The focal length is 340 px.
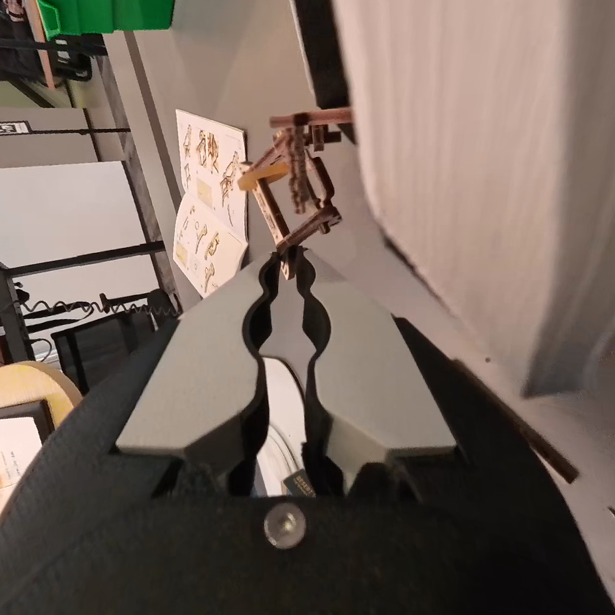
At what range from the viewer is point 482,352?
0.454 ft

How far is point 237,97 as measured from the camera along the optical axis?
235 millimetres

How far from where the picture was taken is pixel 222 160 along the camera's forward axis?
0.916ft

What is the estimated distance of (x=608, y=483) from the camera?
0.382 feet

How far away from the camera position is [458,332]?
14.4 cm

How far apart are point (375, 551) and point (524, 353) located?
33 millimetres

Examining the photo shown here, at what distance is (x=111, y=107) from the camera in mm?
4210

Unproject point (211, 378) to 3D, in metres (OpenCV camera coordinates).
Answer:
(-0.022, 0.016, 0.077)

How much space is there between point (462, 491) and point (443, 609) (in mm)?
19

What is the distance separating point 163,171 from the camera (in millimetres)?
454

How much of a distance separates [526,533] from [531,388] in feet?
0.081

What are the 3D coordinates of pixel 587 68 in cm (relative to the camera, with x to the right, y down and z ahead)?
(2.1, -1.8, 2.6)

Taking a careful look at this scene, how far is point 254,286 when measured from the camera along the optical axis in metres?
0.107

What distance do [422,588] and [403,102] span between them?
0.059 m

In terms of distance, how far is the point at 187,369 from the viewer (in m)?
0.079

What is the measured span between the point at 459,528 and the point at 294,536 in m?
0.024

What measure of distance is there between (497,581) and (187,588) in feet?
0.130

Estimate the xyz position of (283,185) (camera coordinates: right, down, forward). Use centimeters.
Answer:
(-1.7, -8.1, 21.8)
